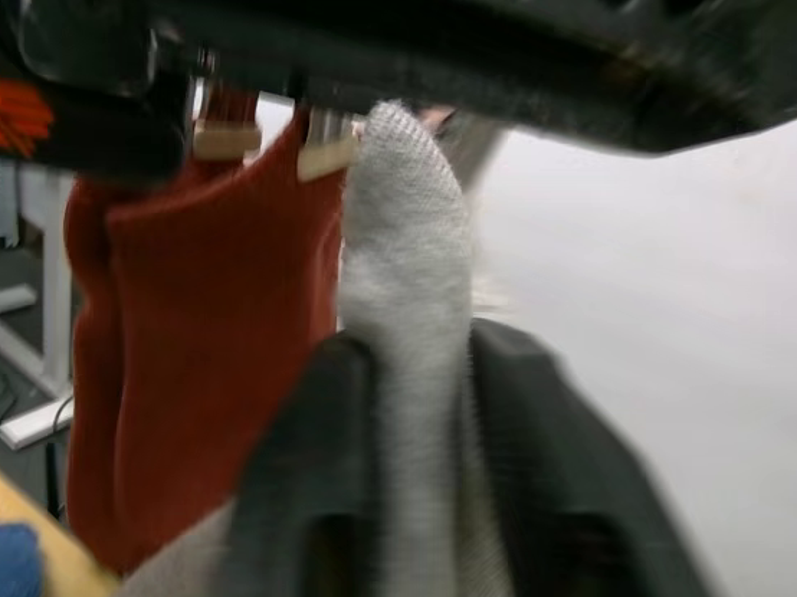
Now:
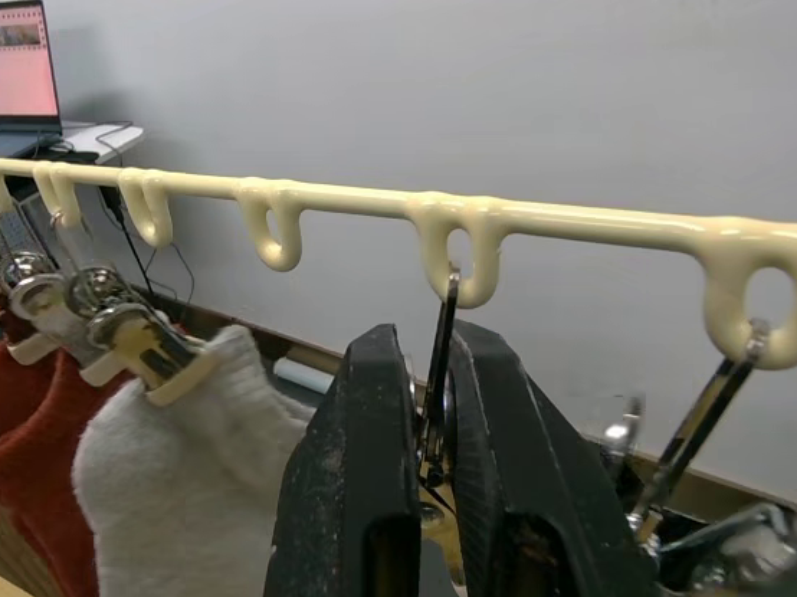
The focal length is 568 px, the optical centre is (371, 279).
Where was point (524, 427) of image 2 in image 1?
on the gripper
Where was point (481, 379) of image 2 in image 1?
on the gripper
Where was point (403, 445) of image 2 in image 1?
on the gripper
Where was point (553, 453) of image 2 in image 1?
on the gripper
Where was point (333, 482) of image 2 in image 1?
on the gripper
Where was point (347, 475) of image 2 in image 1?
on the gripper
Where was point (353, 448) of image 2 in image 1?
on the gripper
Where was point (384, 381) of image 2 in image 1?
on the gripper
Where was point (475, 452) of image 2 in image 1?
on the gripper
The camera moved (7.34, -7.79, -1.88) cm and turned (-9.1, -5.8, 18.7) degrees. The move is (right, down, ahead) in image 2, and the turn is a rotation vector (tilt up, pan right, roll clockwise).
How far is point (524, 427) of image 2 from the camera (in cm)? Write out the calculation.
Match in image 1: it moves with the camera, so can't triangulate
Depth by eye ≈ 7.0 cm
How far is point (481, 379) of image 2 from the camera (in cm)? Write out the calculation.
Match in image 1: it moves with the camera, so can't triangulate
Depth by eye ≈ 7.7 cm
